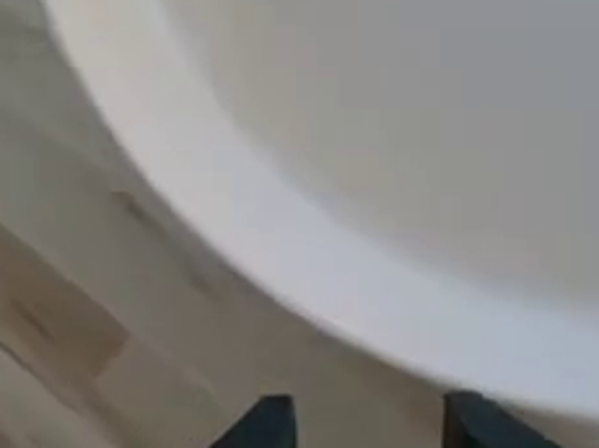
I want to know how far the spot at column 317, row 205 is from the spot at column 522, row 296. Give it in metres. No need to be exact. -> 0.04
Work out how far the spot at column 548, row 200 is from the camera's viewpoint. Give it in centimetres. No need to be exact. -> 14
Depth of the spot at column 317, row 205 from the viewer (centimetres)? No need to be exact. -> 15
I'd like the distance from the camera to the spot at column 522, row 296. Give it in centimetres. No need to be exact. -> 14
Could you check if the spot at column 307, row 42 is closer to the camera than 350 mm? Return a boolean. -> true
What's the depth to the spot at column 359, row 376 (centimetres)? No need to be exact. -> 30
